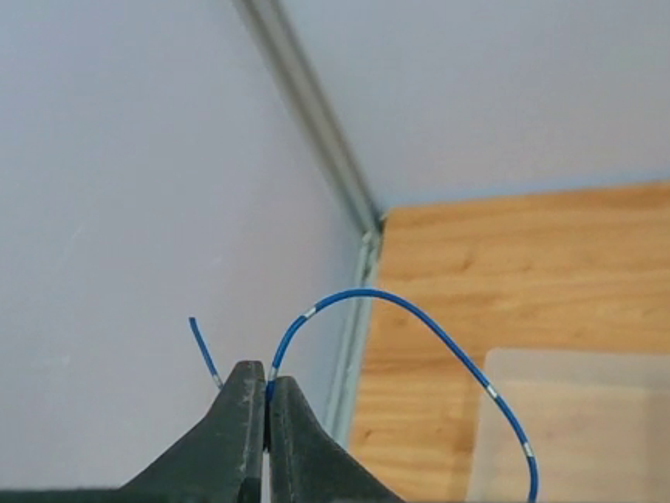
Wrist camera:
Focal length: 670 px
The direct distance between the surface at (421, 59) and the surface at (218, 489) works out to 58.9cm.
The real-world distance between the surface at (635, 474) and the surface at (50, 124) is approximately 49.2cm.
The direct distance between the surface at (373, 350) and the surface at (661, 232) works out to 28.9cm.
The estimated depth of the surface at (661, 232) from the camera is 65.0cm.
